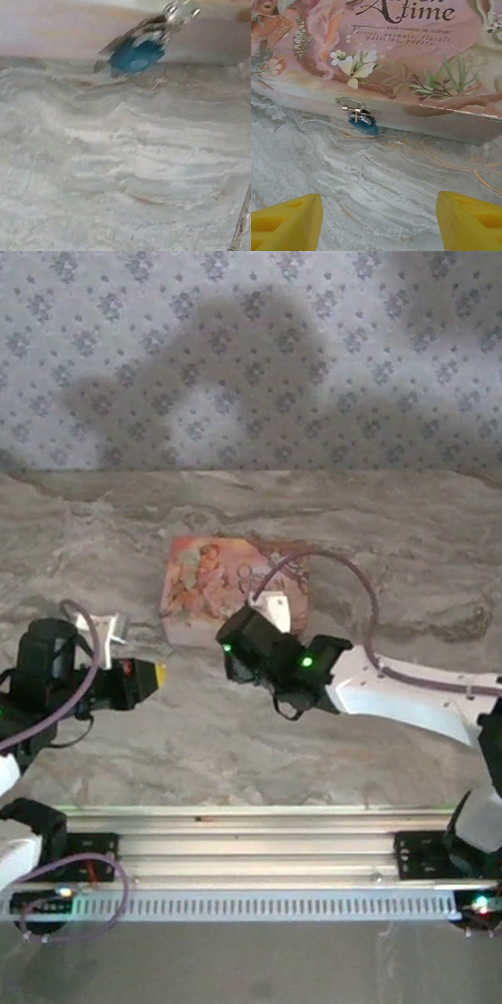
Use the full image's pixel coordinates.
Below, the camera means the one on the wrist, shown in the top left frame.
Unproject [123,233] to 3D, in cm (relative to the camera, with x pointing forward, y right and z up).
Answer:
(25.8, -0.1, -6.4)

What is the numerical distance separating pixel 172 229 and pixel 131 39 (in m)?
0.12

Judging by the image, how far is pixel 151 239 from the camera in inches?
10.42

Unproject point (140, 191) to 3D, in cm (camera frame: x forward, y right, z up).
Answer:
(27.2, 1.0, -4.1)

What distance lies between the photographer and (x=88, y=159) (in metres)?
0.26

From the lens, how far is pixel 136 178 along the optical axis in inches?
10.74

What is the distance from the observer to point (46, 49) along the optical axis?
259 millimetres

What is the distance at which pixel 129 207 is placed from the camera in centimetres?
26.5

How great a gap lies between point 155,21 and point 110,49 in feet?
0.14

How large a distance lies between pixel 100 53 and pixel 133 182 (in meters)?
0.08

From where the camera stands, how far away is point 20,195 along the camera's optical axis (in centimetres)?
23.8

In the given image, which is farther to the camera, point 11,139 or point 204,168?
point 204,168

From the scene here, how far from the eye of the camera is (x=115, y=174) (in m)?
0.27

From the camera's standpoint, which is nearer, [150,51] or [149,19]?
[149,19]

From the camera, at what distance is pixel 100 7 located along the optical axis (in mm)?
212

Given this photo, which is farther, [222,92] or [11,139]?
[222,92]

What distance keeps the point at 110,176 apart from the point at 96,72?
6.7 centimetres
